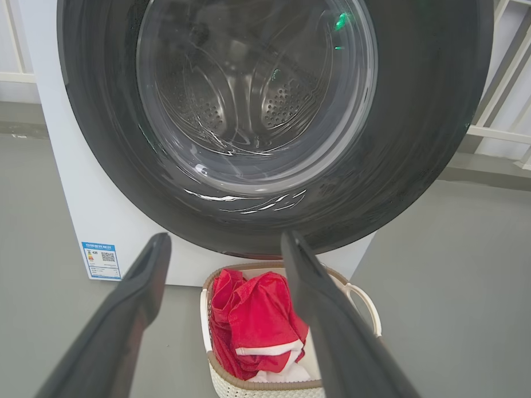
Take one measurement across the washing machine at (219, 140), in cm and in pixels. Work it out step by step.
Real span ≈ 59.4 cm
Edge pixels: (51, 140), (460, 140)
Apparent span = 460 − 51 = 409 px
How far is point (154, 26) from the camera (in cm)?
38.2
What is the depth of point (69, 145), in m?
0.471
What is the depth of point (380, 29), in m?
0.343
